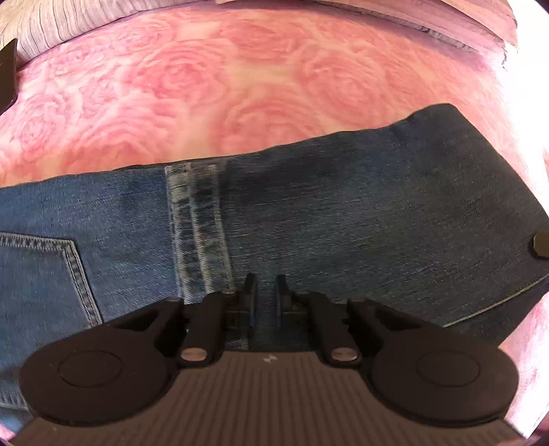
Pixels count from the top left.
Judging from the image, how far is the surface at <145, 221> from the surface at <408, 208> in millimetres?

~198 mm

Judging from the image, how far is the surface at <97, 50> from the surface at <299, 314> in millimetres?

~383 mm

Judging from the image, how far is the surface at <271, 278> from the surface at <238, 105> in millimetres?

~156 mm

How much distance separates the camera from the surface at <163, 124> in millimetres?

~195 mm

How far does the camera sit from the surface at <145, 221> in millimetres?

~162 mm

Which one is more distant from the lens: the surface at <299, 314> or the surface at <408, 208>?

The surface at <408, 208>

